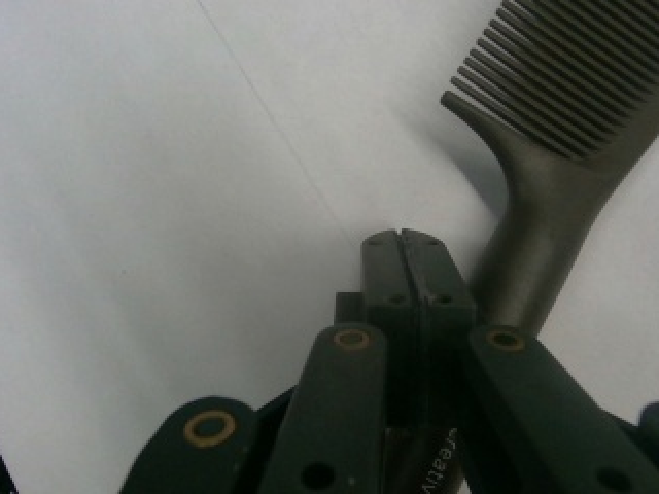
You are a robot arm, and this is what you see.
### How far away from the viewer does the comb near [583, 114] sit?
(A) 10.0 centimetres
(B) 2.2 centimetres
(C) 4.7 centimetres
(A) 10.0 centimetres

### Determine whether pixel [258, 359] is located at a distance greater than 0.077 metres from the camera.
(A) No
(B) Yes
(B) Yes

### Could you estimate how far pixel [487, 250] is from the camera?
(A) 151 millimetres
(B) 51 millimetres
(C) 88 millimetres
(C) 88 millimetres

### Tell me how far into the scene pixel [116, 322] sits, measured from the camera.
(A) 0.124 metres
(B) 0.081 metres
(A) 0.124 metres

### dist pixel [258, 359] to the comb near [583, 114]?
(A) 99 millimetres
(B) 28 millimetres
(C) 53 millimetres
(A) 99 millimetres

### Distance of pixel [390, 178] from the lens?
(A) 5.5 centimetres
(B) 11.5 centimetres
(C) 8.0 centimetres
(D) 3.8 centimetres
(B) 11.5 centimetres

